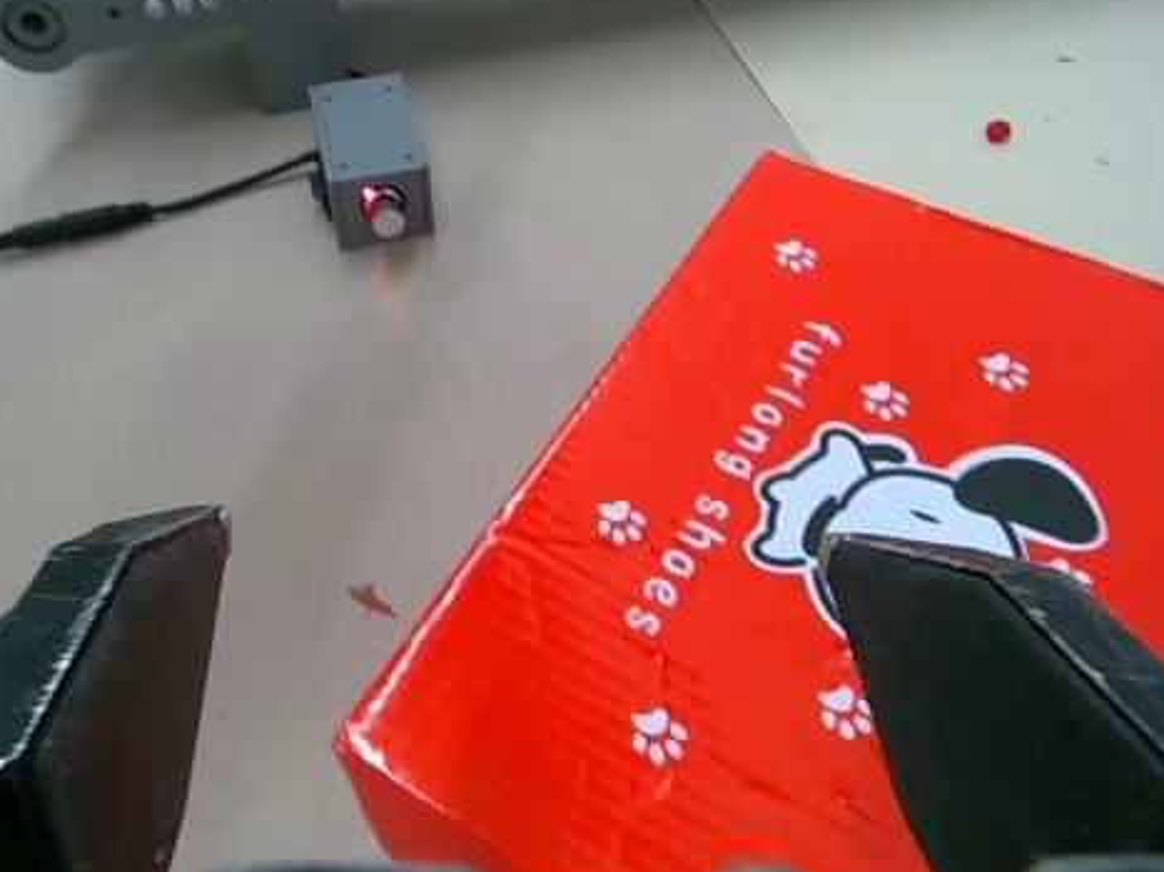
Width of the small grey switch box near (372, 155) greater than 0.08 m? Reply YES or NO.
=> NO
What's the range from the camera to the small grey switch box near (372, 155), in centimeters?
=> about 35.9 cm
